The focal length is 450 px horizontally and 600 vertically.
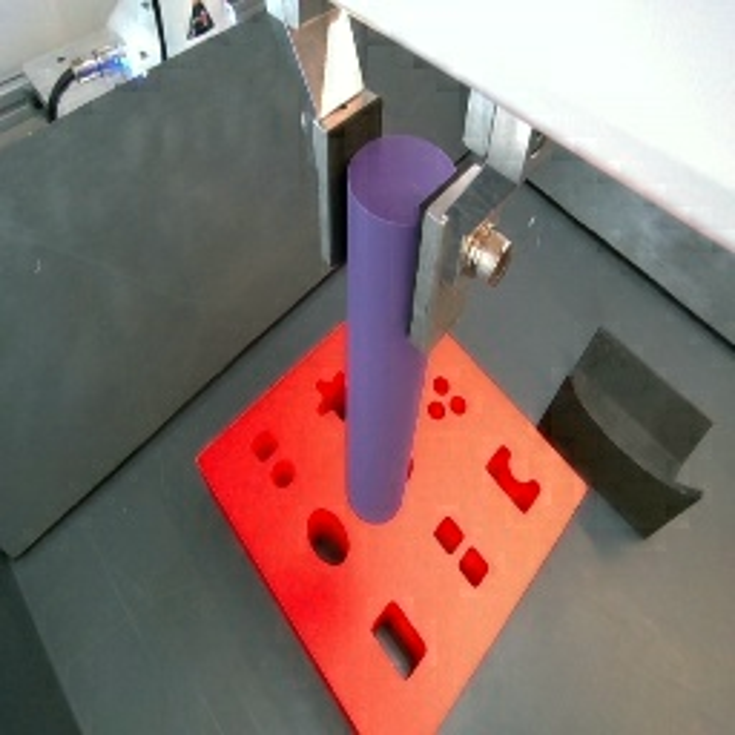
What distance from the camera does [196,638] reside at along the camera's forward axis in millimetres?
347

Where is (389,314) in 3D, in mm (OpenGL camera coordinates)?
(10, 14, -147)

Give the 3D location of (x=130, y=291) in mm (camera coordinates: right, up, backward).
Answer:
(-199, 52, -390)

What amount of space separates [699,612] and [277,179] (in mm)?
483

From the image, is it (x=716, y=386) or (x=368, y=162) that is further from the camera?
(x=716, y=386)

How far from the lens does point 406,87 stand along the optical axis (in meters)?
0.545

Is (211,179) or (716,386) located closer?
(211,179)

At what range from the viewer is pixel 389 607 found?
1.083ft

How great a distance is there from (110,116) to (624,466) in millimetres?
486

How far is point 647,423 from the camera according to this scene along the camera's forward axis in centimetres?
43.8

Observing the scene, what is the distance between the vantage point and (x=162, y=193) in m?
0.398

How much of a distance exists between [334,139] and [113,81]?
0.559m

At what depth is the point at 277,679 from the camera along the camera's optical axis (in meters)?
0.338

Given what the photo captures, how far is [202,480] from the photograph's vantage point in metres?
0.401

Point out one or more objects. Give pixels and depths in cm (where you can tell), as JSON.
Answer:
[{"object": "red block", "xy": [434, 564], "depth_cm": 33.3}, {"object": "long purple rod", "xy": [383, 345], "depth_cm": 15.7}, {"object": "dark fixture", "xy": [624, 432]}]

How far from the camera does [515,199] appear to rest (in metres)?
0.585

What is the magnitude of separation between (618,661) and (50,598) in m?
0.454

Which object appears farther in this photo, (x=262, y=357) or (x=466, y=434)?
(x=262, y=357)
